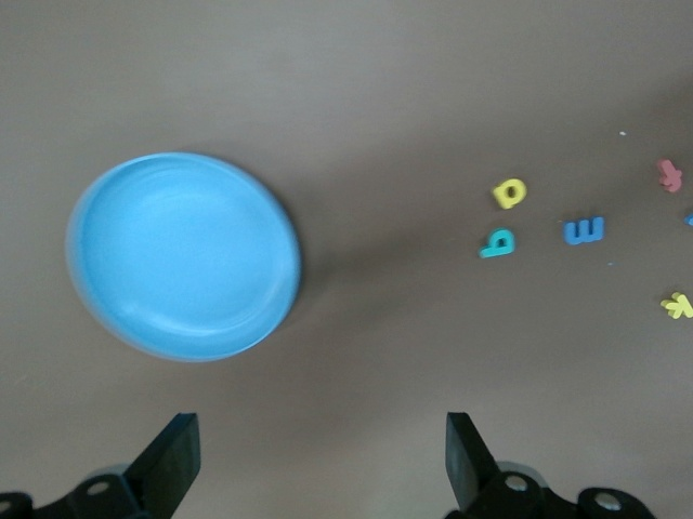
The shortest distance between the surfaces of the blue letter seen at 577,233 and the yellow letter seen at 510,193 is 5 cm.
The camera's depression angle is 71 deg.
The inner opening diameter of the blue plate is 19 cm.
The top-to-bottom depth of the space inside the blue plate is 2 cm.
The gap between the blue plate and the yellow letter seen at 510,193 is 19 cm.
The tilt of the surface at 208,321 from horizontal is 11 deg.
